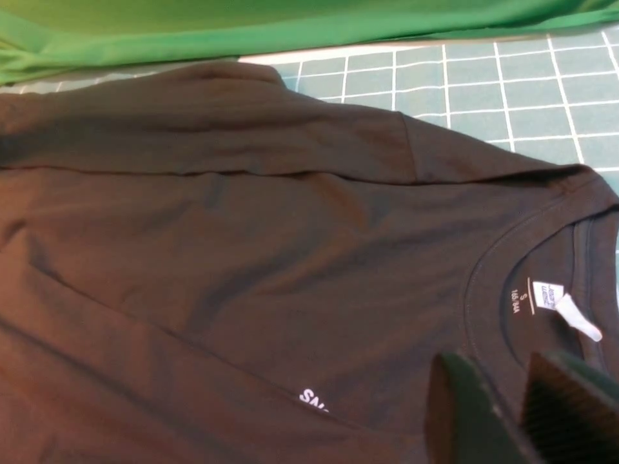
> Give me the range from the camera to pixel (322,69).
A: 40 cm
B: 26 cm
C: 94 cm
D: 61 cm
D: 61 cm
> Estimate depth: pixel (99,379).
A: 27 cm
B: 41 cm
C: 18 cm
B: 41 cm
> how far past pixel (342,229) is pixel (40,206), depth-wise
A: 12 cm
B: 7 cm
B: 7 cm
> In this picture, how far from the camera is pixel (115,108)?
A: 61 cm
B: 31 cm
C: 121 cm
A: 61 cm
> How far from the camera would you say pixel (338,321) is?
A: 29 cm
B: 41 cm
B: 41 cm
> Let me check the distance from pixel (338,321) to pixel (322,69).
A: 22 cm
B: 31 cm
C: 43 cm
B: 31 cm
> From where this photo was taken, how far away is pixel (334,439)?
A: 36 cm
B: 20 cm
A: 36 cm
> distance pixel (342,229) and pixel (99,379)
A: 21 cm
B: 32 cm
A: 21 cm
